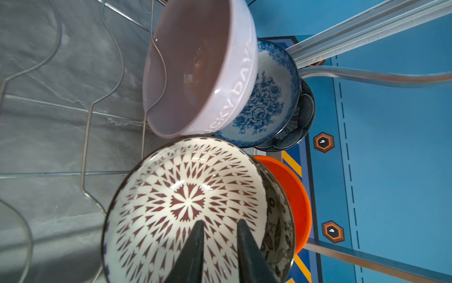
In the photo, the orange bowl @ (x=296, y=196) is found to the right of the gripper.
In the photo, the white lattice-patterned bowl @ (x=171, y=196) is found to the left of the gripper.
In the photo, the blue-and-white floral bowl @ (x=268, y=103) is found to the right of the gripper.
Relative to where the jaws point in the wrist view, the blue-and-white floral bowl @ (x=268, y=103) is 3.2 cm up.
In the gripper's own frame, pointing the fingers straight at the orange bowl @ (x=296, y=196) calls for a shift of 8.4 cm right and 4.8 cm down.
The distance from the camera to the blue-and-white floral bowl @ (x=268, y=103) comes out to 21.2 cm.
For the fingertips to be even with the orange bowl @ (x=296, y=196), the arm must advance 7.3 cm.
